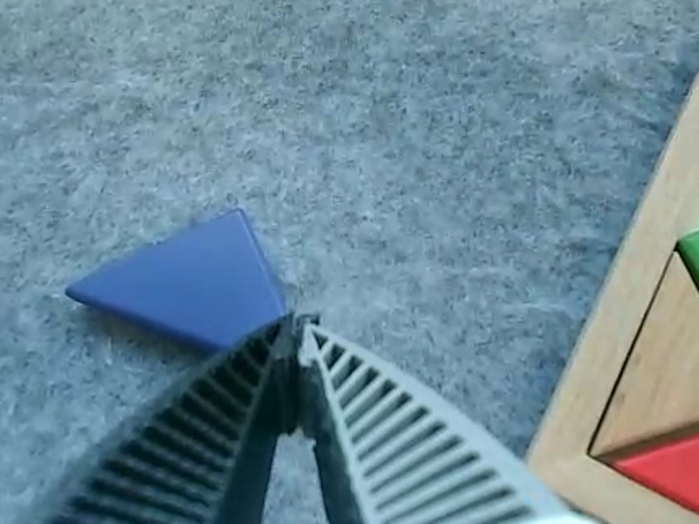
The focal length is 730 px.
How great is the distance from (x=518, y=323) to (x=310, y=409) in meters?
0.070

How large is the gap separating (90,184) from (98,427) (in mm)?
64

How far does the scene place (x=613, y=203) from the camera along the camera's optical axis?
6.99 inches

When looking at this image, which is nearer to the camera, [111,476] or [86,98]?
[111,476]

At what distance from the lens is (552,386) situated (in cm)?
16.6

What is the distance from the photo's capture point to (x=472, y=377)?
0.552ft

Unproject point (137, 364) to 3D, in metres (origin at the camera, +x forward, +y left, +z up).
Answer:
(0.178, 0.051, -0.025)

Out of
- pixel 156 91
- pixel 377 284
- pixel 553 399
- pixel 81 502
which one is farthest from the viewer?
pixel 156 91

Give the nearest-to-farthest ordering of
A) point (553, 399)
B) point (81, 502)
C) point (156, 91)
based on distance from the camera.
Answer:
1. point (81, 502)
2. point (553, 399)
3. point (156, 91)

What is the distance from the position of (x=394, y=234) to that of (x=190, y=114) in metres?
0.067

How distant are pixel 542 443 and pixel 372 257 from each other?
58 millimetres

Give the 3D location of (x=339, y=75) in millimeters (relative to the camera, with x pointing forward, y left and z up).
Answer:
(198, 3, 51)

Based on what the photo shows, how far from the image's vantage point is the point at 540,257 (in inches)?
6.90

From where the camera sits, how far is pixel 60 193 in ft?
0.643

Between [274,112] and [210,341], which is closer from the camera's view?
[210,341]

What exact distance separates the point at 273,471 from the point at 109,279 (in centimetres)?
5.9

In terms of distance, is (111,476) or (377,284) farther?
(377,284)

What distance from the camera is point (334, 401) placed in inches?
4.18

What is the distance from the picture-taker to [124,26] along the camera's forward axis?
211 mm

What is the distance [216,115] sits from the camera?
7.80 inches

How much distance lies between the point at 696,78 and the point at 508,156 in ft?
0.157

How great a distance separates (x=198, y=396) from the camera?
10.6 cm

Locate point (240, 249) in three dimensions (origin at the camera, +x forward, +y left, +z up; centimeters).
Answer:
(17.6, 2.6, 0.3)
